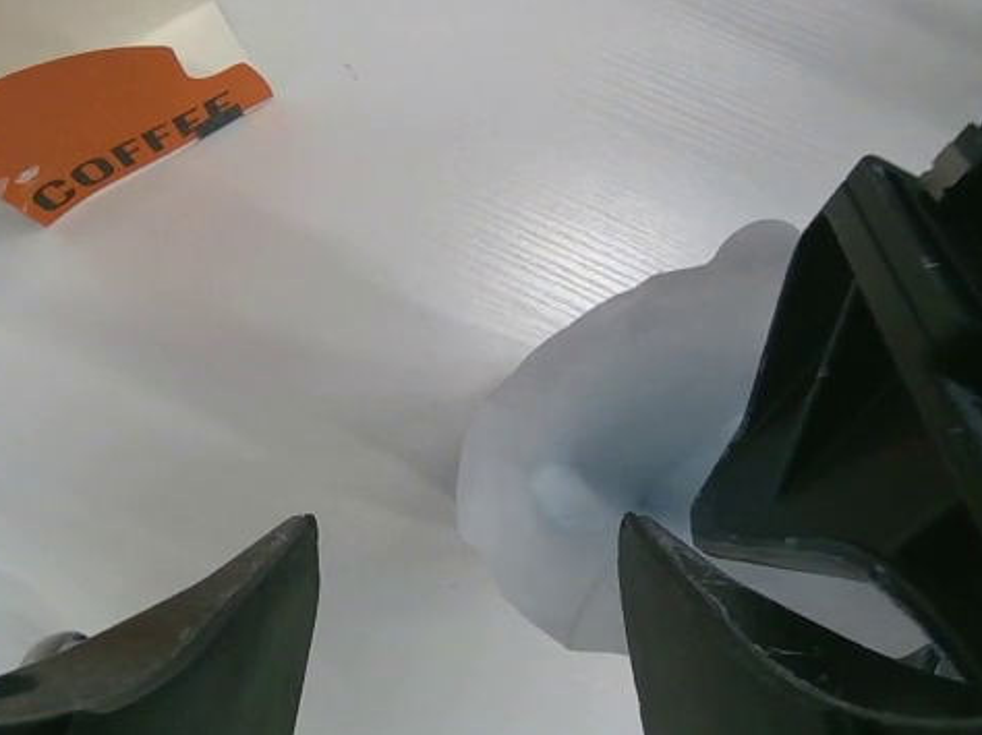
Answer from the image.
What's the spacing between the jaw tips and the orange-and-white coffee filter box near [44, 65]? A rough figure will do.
24 cm
